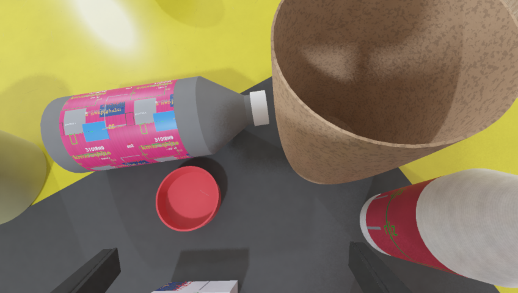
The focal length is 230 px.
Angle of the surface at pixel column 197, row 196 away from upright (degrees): 90 deg
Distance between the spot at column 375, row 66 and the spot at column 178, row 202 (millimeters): 200 millimeters
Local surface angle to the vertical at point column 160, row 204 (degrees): 7 deg
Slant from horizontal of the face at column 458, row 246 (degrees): 66 deg
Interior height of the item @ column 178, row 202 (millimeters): 13 millimeters
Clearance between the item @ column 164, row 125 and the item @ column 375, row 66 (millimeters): 11 millimeters
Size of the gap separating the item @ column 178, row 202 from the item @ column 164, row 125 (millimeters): 8 millimeters
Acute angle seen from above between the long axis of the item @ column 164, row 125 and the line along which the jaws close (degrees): 6 deg
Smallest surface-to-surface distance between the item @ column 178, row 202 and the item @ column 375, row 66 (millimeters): 66 millimeters
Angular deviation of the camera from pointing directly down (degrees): 19 deg
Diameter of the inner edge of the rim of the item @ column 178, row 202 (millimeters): 54 millimeters
